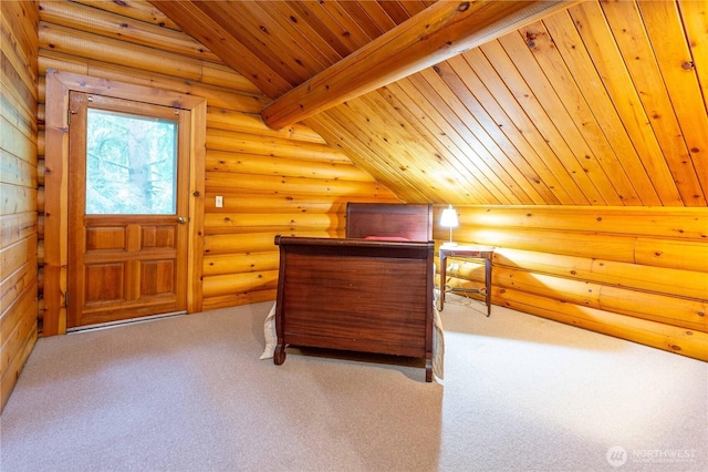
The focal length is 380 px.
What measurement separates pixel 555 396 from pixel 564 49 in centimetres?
199

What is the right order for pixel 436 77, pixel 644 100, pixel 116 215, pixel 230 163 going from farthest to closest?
pixel 230 163
pixel 116 215
pixel 436 77
pixel 644 100

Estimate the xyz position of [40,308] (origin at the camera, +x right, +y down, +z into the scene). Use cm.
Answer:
(-250, 58, 304)

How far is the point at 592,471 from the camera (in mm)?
1598

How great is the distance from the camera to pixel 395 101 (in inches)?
130

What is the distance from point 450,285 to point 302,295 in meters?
2.69

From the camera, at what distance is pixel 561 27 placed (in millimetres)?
2051

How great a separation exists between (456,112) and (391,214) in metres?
1.66

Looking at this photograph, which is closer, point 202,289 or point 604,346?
point 604,346

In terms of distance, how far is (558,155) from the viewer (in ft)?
9.83

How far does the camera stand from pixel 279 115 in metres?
3.86

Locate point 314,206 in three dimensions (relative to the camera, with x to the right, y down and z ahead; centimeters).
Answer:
(-48, -36, 463)

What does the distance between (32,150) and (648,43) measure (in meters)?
3.98

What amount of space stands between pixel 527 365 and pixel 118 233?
3.47 metres

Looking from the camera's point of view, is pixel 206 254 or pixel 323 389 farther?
pixel 206 254

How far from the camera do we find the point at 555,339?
3.22 metres

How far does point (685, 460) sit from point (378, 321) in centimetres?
159

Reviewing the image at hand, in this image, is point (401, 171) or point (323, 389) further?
point (401, 171)

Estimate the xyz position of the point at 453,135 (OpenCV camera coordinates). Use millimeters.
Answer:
(869, -879, 3352)

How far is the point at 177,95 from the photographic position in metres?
3.54

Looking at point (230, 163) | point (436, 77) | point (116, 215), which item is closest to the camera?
point (436, 77)

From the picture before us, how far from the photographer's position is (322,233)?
15.5 feet

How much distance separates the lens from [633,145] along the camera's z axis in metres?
2.56
